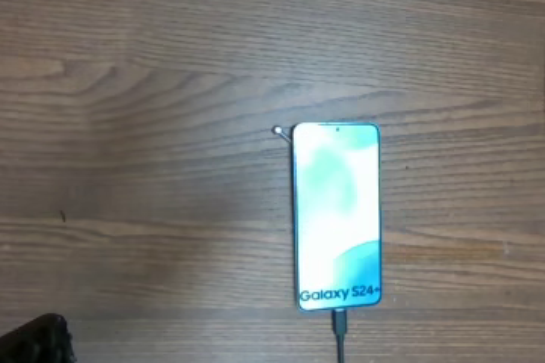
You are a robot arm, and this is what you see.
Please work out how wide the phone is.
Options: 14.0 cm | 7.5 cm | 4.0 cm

7.5 cm

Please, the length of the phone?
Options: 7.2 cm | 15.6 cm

15.6 cm

